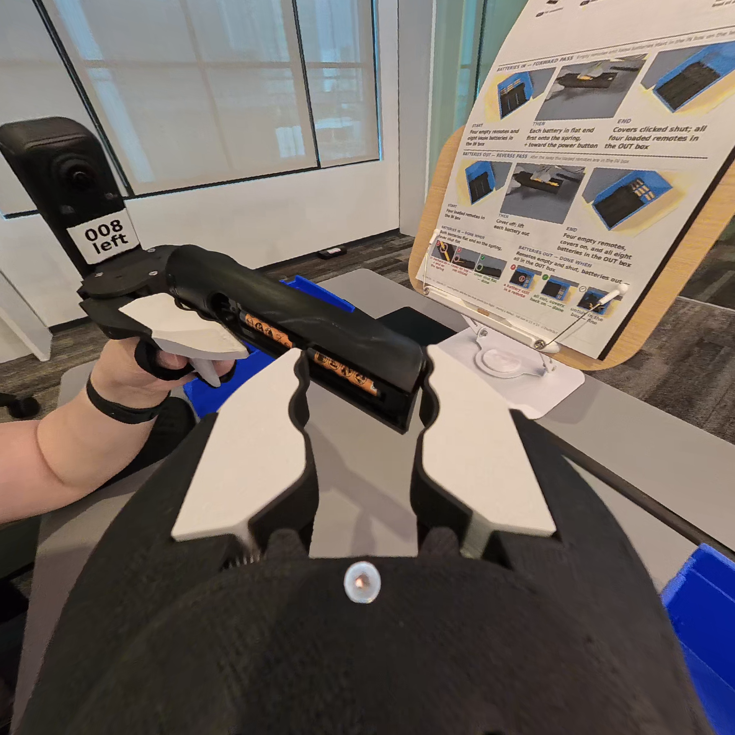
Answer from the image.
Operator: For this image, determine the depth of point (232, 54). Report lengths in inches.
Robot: 86.6 in.
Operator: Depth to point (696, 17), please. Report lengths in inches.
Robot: 10.5 in.
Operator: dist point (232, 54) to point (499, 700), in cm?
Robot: 328.9 cm.
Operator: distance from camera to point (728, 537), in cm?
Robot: 31.5 cm.
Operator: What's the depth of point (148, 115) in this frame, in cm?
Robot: 210.3 cm.
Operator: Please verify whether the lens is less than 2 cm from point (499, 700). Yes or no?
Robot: No.
